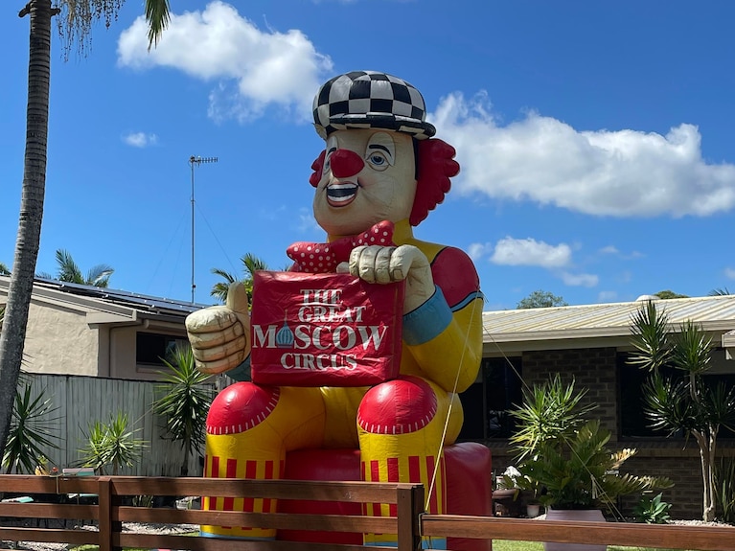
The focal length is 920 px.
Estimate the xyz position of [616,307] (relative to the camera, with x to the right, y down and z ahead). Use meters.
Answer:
(3.92, 0.50, 14.53)

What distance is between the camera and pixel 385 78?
17.6 ft

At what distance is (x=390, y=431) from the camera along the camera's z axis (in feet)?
15.3

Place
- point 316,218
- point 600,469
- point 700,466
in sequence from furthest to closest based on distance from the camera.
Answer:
point 700,466 → point 600,469 → point 316,218

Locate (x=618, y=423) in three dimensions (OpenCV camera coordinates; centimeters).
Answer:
(323, 190, 1189)

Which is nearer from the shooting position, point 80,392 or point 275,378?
point 275,378

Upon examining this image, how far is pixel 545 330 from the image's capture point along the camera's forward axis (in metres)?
11.8

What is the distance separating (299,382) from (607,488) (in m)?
3.41

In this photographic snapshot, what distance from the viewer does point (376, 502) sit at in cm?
410

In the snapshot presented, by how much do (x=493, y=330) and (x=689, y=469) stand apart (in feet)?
9.97

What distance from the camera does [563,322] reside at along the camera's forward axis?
1272 cm

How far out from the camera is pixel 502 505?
1169 centimetres

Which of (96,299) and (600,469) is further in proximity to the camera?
(96,299)

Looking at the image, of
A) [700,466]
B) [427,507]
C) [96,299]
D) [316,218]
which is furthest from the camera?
[96,299]

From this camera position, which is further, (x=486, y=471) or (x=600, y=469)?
(x=600, y=469)

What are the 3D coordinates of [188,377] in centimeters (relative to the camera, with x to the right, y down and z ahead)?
(-237, 135, 1223)

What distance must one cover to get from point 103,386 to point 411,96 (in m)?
7.77

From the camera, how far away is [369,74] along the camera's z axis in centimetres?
540

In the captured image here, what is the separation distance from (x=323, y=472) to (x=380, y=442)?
1.70 ft

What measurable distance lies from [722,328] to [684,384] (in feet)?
2.89

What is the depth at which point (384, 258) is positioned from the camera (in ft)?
15.8

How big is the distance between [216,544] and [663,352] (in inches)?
295

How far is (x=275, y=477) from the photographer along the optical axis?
4984mm
